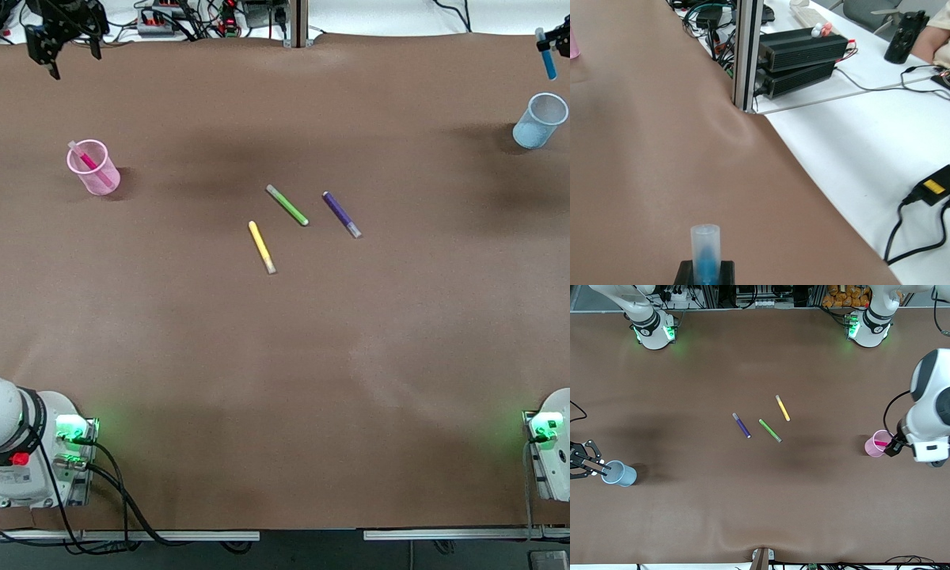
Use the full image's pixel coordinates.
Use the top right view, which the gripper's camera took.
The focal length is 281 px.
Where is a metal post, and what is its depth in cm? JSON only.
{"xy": [748, 53], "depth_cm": 58.5}
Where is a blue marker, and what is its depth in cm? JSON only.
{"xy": [706, 283], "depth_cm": 14.7}
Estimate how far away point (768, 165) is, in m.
0.57
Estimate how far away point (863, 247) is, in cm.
45.1
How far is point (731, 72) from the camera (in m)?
0.84
